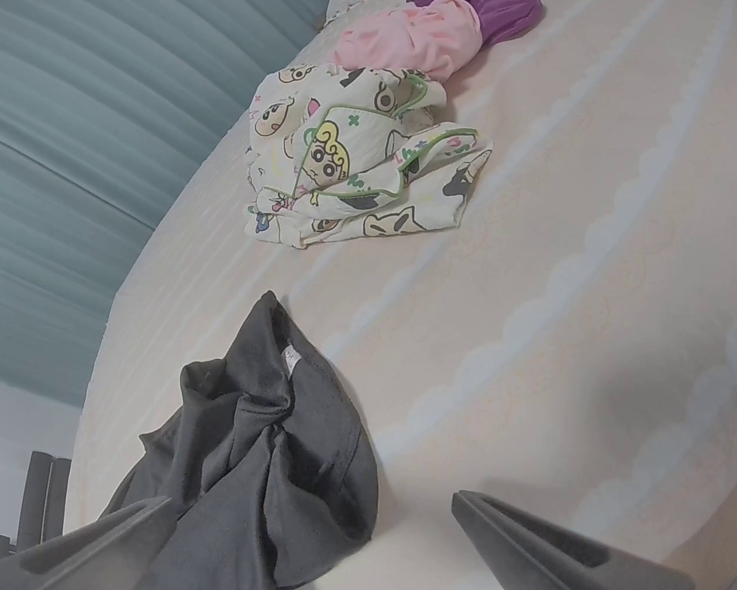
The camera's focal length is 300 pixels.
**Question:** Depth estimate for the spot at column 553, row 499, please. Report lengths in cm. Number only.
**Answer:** 9.0

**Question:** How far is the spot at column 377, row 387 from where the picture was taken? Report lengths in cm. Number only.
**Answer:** 15.7

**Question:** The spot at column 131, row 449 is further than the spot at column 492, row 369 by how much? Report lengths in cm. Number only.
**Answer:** 16.6

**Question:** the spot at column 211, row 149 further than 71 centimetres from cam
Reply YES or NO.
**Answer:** YES

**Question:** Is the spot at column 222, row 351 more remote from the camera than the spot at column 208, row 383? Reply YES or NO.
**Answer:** YES

